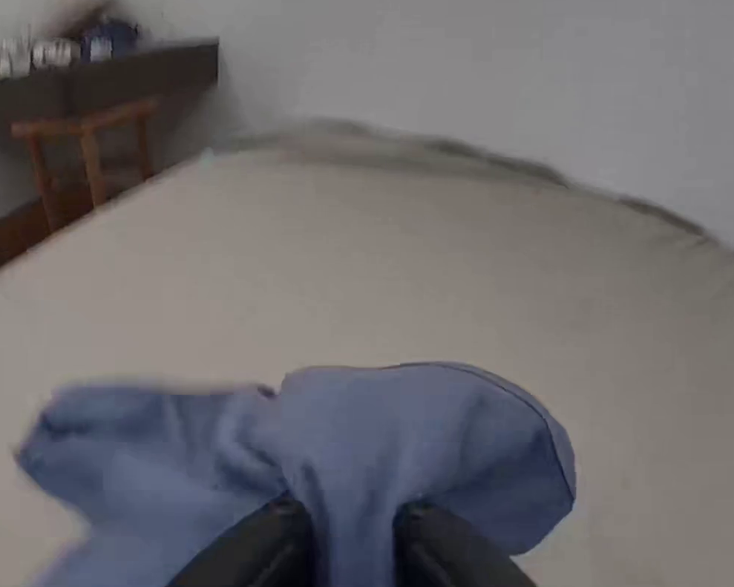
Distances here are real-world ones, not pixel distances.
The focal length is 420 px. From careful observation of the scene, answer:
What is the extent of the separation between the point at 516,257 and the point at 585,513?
448 millimetres

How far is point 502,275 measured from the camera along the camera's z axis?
617 millimetres

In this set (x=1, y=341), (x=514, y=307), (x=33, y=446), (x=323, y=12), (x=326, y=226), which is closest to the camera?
(x=33, y=446)

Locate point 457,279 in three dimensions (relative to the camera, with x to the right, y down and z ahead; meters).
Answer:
(0.129, -0.020, 0.593)

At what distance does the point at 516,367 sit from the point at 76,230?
27.55 inches

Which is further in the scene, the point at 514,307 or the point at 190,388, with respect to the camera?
the point at 514,307

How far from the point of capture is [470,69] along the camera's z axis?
102.6cm

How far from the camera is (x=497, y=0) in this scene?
2.948 ft

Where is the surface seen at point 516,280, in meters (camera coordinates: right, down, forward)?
(0.227, -0.020, 0.614)

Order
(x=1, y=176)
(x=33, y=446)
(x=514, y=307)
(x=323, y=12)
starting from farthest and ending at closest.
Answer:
(x=1, y=176) → (x=323, y=12) → (x=514, y=307) → (x=33, y=446)

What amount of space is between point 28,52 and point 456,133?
4.220 feet

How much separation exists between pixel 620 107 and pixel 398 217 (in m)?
0.751

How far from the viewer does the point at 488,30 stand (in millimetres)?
950

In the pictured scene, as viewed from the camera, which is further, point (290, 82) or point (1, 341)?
point (290, 82)

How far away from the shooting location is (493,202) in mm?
864

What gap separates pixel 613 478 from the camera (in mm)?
344

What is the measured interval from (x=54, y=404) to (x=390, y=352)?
344mm

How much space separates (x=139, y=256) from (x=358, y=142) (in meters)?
0.698

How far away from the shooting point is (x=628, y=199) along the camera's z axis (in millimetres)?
1052

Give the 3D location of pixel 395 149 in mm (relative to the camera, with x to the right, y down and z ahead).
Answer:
(75, -378, 1066)

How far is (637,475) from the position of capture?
346 mm

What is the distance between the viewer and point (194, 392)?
376 mm

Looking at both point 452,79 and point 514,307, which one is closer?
point 514,307
